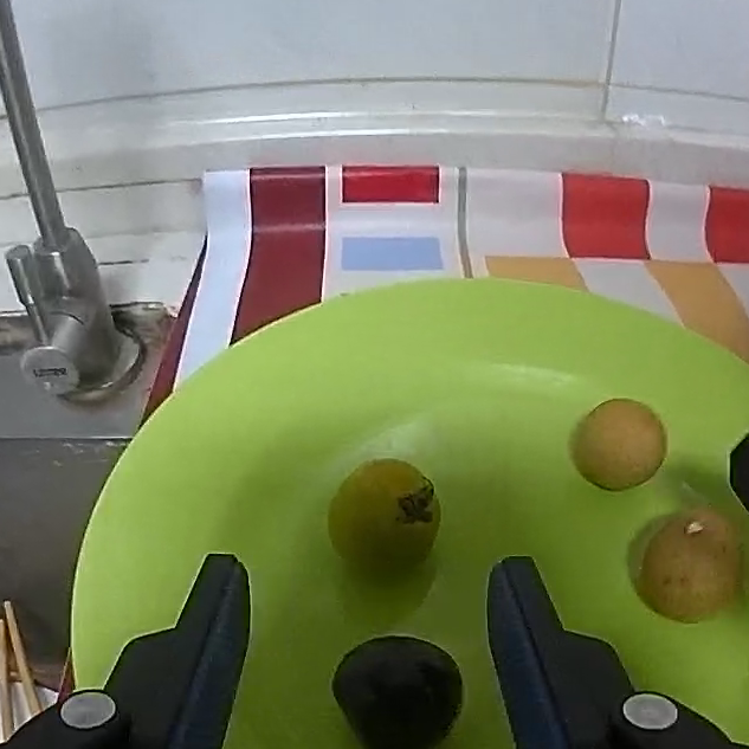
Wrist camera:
Reading the objects left to right like words in a sentence, does the tan round fruit seen at (617, 443) come after or before the dark round fruit seen at (398, 701)?
Options: before | after
Answer: after
If the tan round fruit seen at (617, 443) should be pushed toward the yellow-green fruit seen at (383, 511), do the fingers go on its right or left side in the camera image?
Options: left | right
Answer: right
